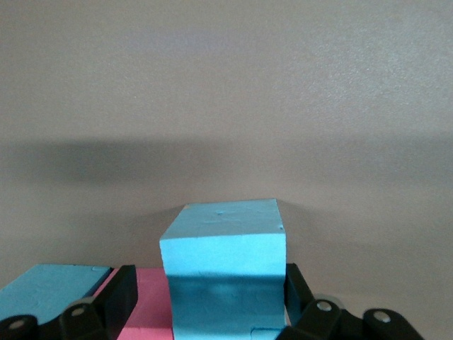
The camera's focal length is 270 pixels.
Sideways and up-down adjustment to point the claw at the light blue block at 224,249?
a: right 0.3 in; down 1.0 in b: right 0.3 in; up 1.0 in
b
Please tell me the depth of the light blue block at 224,249 as seen from the camera.
a: 18.8 in b: 5.2 in c: 9.9 in
b
